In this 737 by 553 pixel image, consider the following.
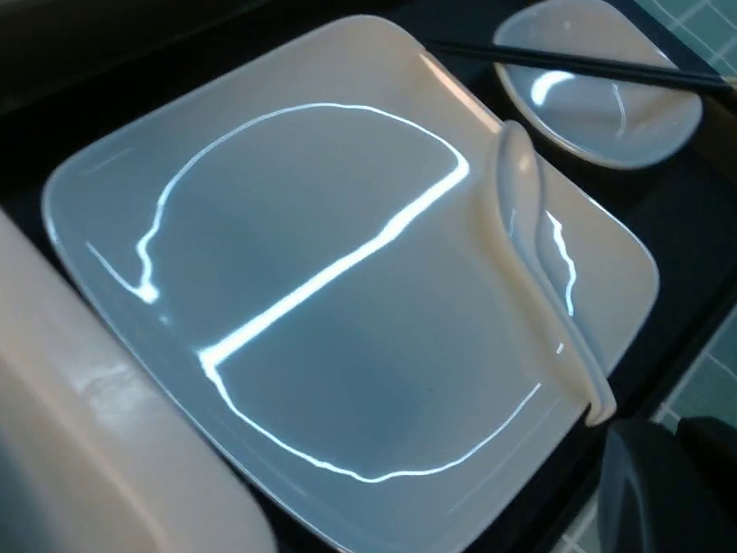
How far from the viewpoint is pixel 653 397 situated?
37.6 centimetres

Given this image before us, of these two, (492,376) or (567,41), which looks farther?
(567,41)

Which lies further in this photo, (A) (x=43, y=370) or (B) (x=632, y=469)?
(A) (x=43, y=370)

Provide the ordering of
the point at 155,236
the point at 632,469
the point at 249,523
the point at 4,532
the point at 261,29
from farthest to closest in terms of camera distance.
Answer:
the point at 261,29 → the point at 155,236 → the point at 4,532 → the point at 249,523 → the point at 632,469

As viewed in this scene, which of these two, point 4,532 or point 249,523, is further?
point 4,532

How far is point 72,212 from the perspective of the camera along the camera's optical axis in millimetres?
319

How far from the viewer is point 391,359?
33.8cm

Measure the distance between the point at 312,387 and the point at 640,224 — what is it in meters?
0.234

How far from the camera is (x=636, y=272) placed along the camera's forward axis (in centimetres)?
38.5

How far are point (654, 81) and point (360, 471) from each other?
304 mm

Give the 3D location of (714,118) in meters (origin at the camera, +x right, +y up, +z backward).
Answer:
(0.221, 0.101, -0.476)

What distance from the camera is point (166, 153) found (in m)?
0.350

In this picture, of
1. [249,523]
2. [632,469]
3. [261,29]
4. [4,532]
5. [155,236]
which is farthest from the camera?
[261,29]

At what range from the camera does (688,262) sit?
17.09 inches

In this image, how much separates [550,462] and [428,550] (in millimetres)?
85

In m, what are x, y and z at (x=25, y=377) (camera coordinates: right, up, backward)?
(-0.073, -0.022, -0.160)

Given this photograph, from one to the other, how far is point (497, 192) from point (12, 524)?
0.847 feet

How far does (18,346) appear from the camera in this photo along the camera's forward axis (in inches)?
6.33

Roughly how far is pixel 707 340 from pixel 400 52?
0.233 m

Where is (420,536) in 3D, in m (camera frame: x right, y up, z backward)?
(0.021, -0.102, -0.291)

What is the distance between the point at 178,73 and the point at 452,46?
6.49 inches

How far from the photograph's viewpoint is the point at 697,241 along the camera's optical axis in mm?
445

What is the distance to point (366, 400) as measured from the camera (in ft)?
1.061
